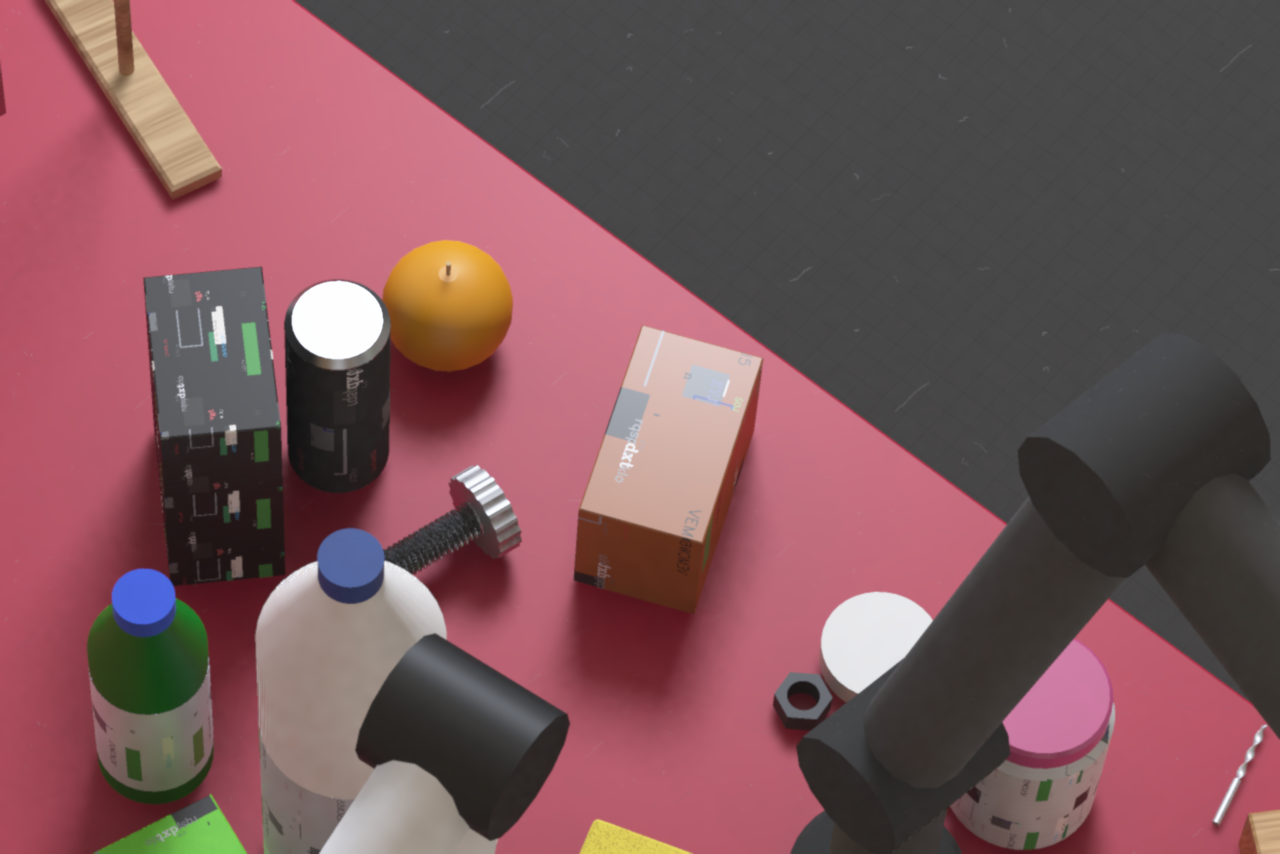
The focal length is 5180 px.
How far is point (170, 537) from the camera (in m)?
2.608
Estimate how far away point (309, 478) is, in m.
2.675
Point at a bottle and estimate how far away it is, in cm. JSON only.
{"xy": [328, 681], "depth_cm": 234.8}
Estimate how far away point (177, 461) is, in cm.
254.3
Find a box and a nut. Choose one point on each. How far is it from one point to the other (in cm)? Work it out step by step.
Box: pixel (216, 425), depth ≈ 252.7 cm
Nut: pixel (807, 687), depth ≈ 263.3 cm
Offset across the image ≈ 32.1 cm
Depth offset = 263.3 − 252.7 = 10.6 cm
Distance = √(offset across the image² + depth offset²) = √(32.1² + 10.6²) = 33.8 cm
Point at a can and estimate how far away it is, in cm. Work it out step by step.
Position in the image: (337, 385)
Edge pixels: (286, 386), (389, 386)
Apparent size = 389 − 286 = 103 px
Actual size ≈ 5.2 cm
Depth = focal length × actual size / apparent size = 5180 × 5.2 / 103 = 261.5 cm
